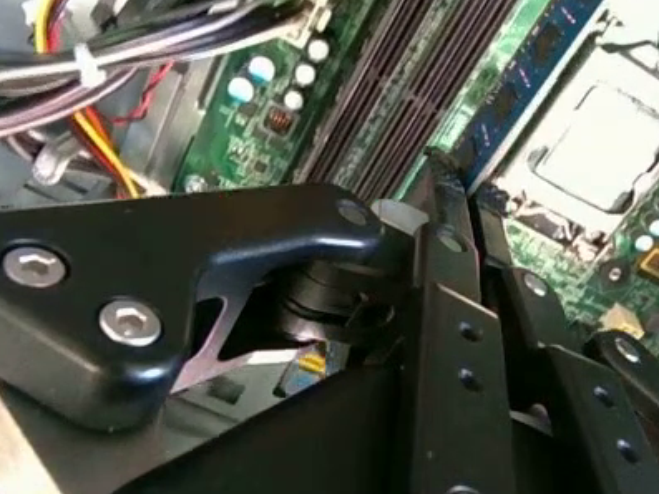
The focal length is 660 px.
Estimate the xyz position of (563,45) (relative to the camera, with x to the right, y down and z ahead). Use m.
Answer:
(0.054, -0.047, 0.148)

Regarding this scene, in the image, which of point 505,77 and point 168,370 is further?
point 505,77

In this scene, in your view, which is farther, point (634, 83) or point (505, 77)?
point (634, 83)

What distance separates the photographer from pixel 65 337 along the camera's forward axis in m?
0.07

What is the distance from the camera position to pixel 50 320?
70mm

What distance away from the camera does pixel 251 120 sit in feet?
0.72

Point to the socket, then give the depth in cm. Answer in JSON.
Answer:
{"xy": [605, 146], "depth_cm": 20.2}

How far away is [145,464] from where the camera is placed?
0.233 ft

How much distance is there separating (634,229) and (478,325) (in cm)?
15.3

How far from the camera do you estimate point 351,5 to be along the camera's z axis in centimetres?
18.9

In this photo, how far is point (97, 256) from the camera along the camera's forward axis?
0.266 ft

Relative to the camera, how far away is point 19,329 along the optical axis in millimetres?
69

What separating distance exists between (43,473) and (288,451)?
0.077 feet

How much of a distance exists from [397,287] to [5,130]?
0.10m

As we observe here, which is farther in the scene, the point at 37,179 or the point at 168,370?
the point at 37,179

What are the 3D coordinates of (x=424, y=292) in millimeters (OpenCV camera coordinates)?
(14, 7, 98)

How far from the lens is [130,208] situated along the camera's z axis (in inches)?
3.60

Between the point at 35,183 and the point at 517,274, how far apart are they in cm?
15.1
